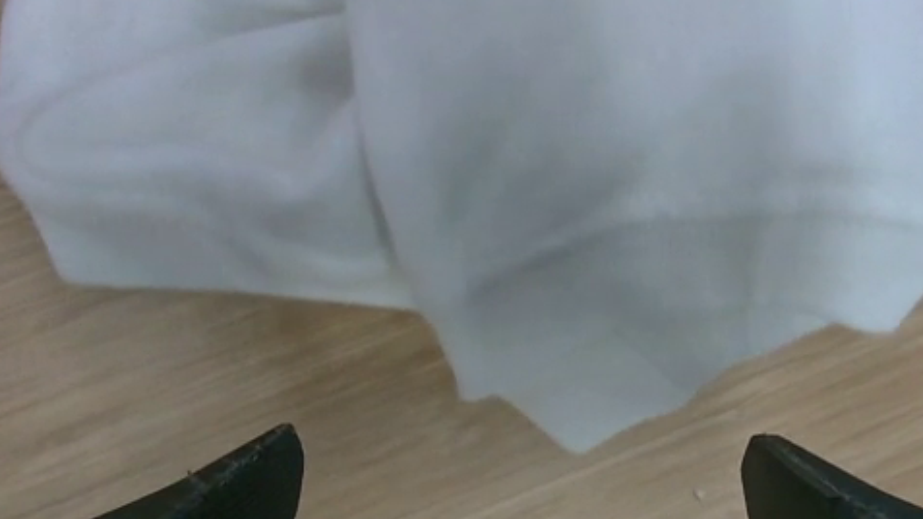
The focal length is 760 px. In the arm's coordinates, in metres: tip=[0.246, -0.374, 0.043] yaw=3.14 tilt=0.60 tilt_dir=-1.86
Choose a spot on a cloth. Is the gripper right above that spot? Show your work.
Cloth: pixel (631, 132)
Going straight down, the gripper lands at: (506, 402)
Offset right in the image ≈ 0.013 m
Offset up in the image ≈ 0.060 m
Image right, in the arm's axes = (cos(yaw), sin(yaw)) = (cos(3.14), sin(3.14)) = (-1.000, 0.002)
Image up, in the arm's axes = (-sin(yaw), cos(yaw)) = (-0.002, -1.000)
Move = offset right × image right + offset up × image up = 0.013 × (-1.000, 0.002) + 0.060 × (-0.002, -1.000) = (-0.013, -0.060) m
New position = tip + move = (0.246, -0.374) + (-0.013, -0.060) = (0.233, -0.434) m
Length of the move = √((-0.013)² + (-0.060)²) = 0.061 m
Lined up (within 0.02 m)? 0.061 ≥ 0.02, so no
